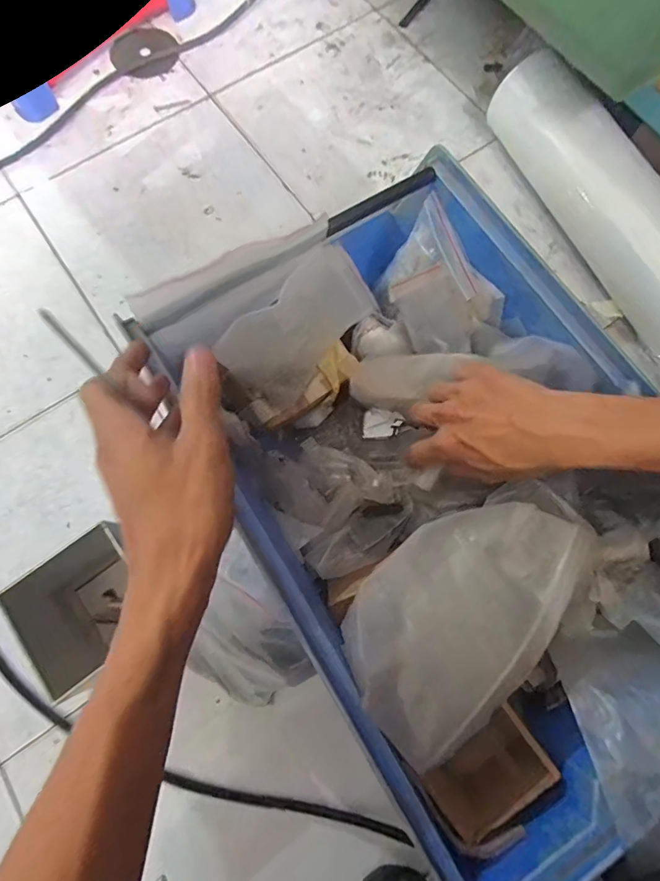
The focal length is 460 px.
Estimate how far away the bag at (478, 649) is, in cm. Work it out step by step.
Opposite edges: (589, 529), (391, 743)
Actual span ≈ 19.8 cm
Span in pixels = √((589 - 391)² + (743 - 529)²) = 292 px
Depth = focal length × actual span / span in pixels = 460 × 19.8 / 292 = 31.2 cm
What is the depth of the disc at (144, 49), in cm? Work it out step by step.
Opposite edges: (109, 52), (178, 52)
Actual span ≈ 10.6 cm
Span in pixels = 178 - 109 = 69 px
Depth = focal length × actual span / span in pixels = 460 × 10.6 / 69 = 70.7 cm
